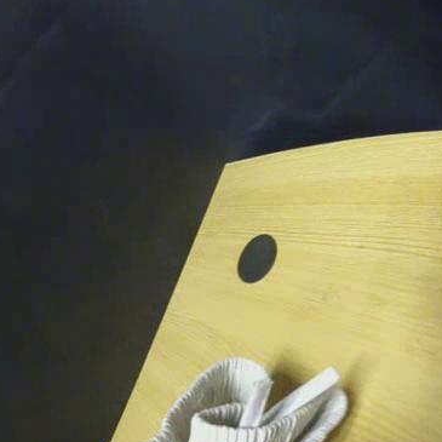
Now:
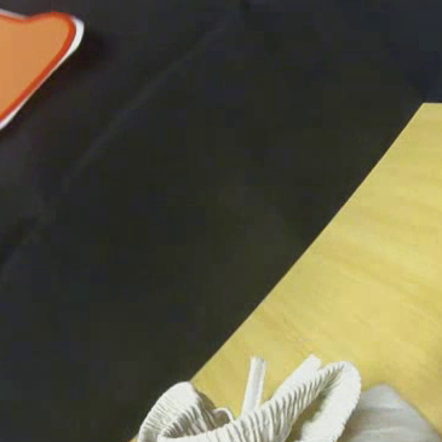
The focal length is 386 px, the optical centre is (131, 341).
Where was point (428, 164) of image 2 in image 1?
[221, 265]
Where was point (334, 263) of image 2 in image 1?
[148, 408]
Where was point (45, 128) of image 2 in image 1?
out of view
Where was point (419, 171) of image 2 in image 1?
[214, 278]
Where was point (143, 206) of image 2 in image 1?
out of view
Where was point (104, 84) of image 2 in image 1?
out of view
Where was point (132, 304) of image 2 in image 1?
out of view
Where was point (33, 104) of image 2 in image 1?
out of view
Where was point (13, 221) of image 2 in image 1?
out of view
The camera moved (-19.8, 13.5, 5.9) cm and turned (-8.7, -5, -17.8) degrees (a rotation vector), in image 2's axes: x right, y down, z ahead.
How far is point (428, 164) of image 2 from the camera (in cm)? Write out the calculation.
In image 1: (221, 265)
Lens distortion: too large to triangulate
Depth ~ 32.0 cm
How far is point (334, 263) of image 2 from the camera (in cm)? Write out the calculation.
In image 1: (148, 408)
Lens distortion: too large to triangulate
Depth ~ 40.3 cm
